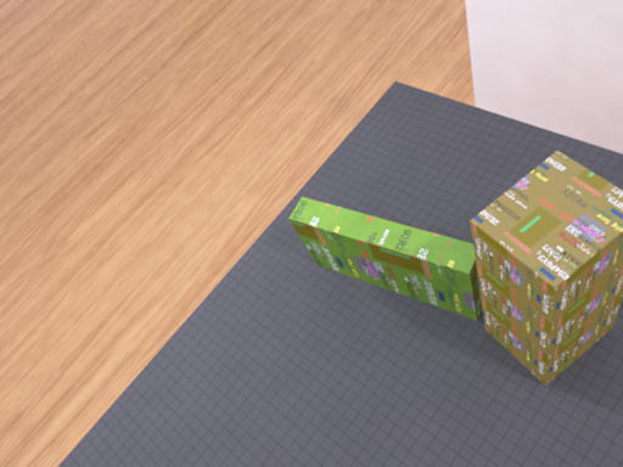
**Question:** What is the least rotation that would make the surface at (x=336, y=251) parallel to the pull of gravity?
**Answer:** Roughly 0°.

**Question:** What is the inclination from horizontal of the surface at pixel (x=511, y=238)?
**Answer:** Roughly 0°.

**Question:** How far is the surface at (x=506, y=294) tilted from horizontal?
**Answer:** Roughly 90°.

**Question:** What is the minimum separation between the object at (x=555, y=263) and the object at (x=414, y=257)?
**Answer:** Roughly 1.4cm.

